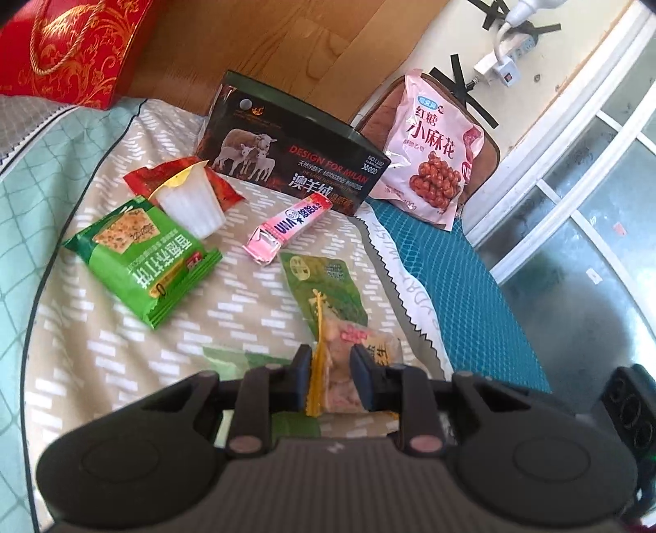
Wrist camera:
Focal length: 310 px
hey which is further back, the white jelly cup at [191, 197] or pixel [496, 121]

pixel [496, 121]

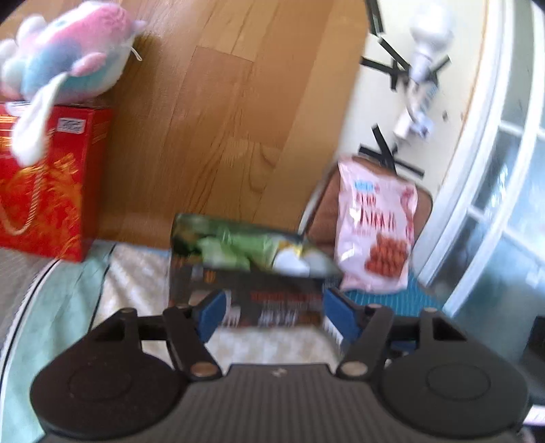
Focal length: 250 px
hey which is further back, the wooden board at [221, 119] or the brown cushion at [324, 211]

brown cushion

